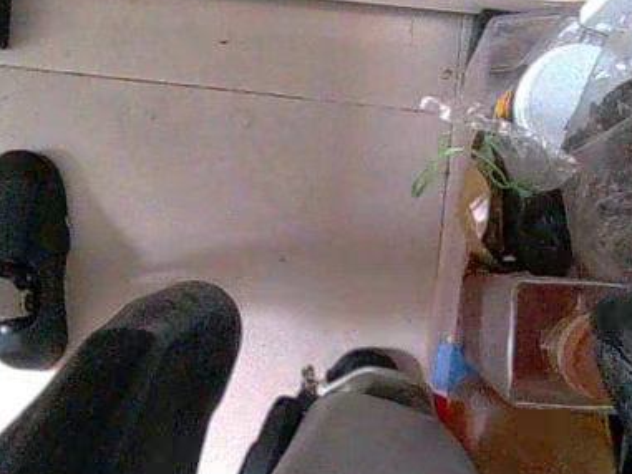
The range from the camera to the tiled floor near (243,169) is 0.595 m.
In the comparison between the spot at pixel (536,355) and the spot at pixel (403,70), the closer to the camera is the spot at pixel (536,355).
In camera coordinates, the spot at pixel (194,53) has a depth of 0.587 m.
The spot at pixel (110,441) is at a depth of 0.065 m.
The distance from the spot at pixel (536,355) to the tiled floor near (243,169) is 0.324 m.
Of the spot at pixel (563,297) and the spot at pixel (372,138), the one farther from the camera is the spot at pixel (372,138).
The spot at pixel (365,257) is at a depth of 0.592 m.
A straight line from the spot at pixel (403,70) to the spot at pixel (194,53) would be 0.180 m long.
